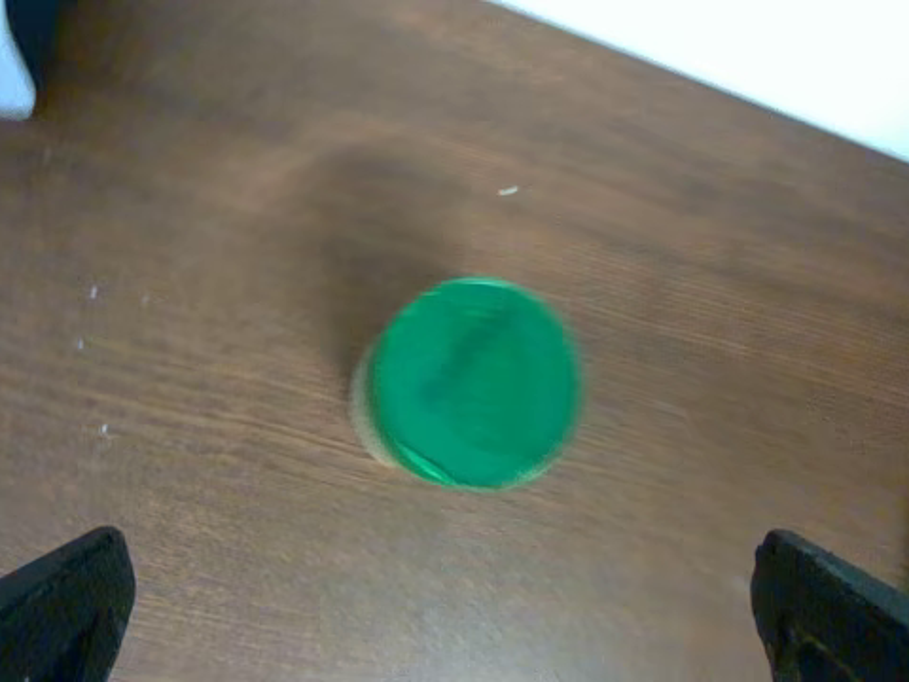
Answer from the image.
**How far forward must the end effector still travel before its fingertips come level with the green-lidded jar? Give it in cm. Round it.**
In the pointing direction, the distance still to close between the jaws and the green-lidded jar is 10 centimetres.

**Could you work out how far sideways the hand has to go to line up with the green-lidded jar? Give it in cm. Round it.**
In the left-right direction, the green-lidded jar is displaced from the claw by 1 centimetre to the right.

